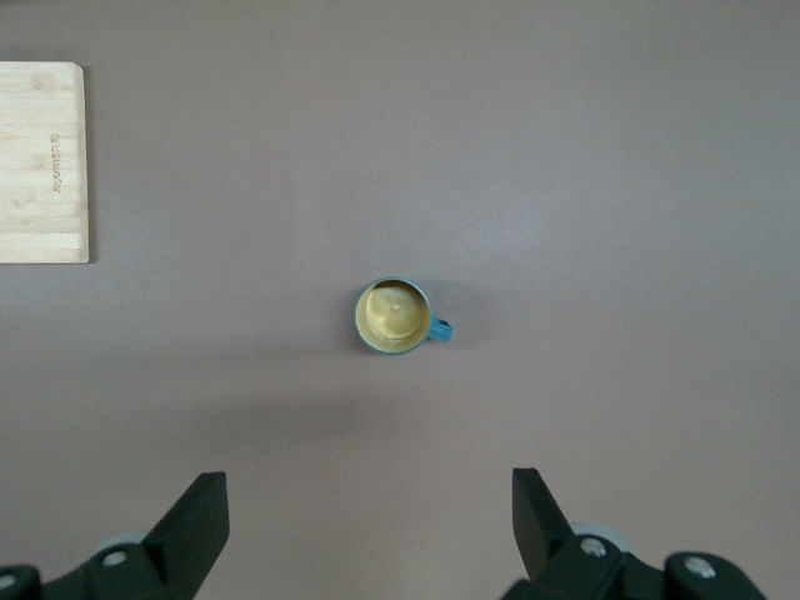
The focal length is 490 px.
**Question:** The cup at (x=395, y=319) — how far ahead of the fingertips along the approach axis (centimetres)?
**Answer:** About 42.3 centimetres.

